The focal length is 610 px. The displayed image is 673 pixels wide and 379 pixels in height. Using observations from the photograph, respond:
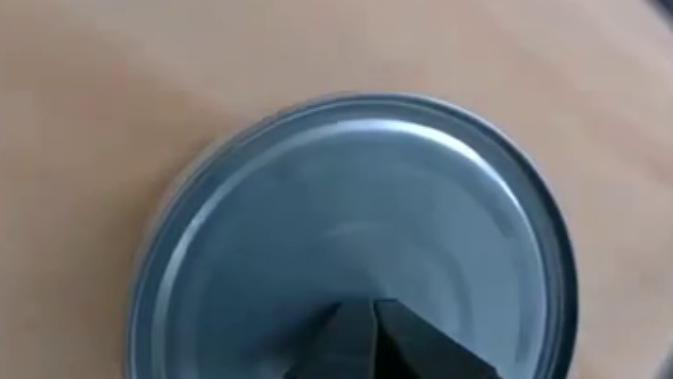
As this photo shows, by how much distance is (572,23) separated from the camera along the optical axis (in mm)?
171

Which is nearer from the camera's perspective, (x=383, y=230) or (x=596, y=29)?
(x=383, y=230)

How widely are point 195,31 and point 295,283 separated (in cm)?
5.5

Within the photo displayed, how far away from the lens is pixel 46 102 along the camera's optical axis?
4.45 inches

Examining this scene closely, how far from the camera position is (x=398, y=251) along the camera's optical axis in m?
0.13

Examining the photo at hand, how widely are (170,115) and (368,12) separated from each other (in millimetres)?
52

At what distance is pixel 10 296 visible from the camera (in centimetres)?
11.4

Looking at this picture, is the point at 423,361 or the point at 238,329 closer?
the point at 423,361

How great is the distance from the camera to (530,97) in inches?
6.52

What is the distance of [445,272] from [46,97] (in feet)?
0.28

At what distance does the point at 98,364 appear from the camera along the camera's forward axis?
0.12 metres

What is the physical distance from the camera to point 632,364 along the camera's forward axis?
0.19 meters

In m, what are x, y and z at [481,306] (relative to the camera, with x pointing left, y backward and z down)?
(-0.031, -0.133, 0.026)

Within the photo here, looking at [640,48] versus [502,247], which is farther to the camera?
[640,48]

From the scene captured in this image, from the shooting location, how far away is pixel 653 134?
7.28 inches

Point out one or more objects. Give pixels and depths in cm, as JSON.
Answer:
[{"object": "silver tin", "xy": [353, 264], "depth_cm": 12.2}]

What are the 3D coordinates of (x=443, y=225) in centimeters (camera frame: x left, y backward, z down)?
(-2.2, -13.0, 0.8)
